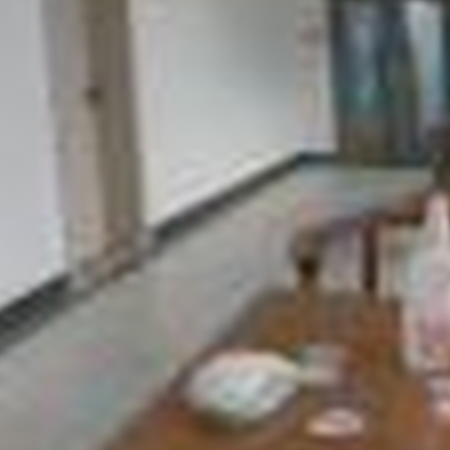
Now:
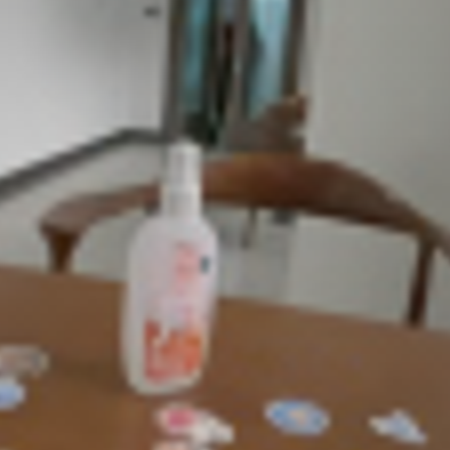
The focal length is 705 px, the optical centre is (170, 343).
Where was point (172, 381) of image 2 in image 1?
[438, 360]
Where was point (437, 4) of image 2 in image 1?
out of view
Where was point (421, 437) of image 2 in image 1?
out of view
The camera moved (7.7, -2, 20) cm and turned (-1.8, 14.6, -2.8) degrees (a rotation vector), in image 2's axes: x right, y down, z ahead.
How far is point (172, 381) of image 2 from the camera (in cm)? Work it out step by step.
In image 1: (438, 360)
Lens distortion: too large to triangulate
Estimated depth ~ 43.1 cm
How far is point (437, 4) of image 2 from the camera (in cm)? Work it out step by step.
In image 1: out of view, so can't triangulate
Estimated depth ~ 129.0 cm
